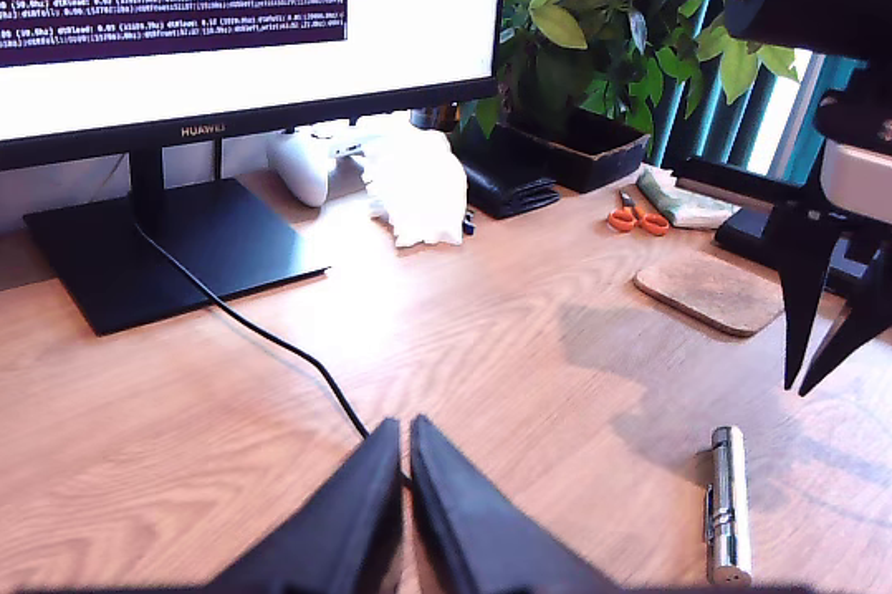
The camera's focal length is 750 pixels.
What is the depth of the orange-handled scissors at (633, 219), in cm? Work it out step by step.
True span: about 4.7 cm
Endpoints: (617, 209), (659, 236)
Span in the image = sqrt((659 - 617)^2 + (236 - 209)^2) = 50 px
Distance from the camera = focal length * true span / span in the image = 750 * 4.7 / 50 = 70.5 cm
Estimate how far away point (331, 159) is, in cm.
69.5
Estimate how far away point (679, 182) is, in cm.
37.7
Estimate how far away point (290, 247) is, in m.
0.61
